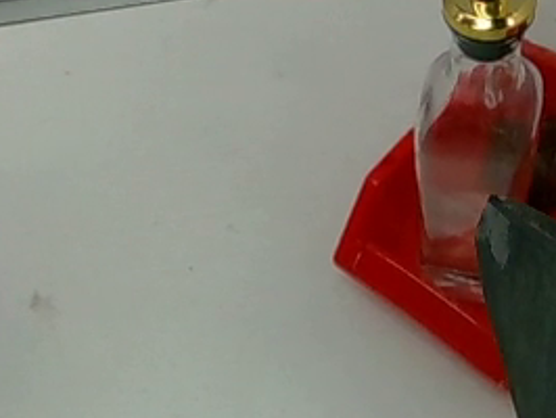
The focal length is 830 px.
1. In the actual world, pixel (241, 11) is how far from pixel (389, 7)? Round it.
0.12 metres
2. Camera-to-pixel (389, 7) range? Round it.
0.64 metres
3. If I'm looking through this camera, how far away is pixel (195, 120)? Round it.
0.62 metres
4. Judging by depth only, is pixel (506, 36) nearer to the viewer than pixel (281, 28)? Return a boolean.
True
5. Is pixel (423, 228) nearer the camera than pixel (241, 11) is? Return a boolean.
True
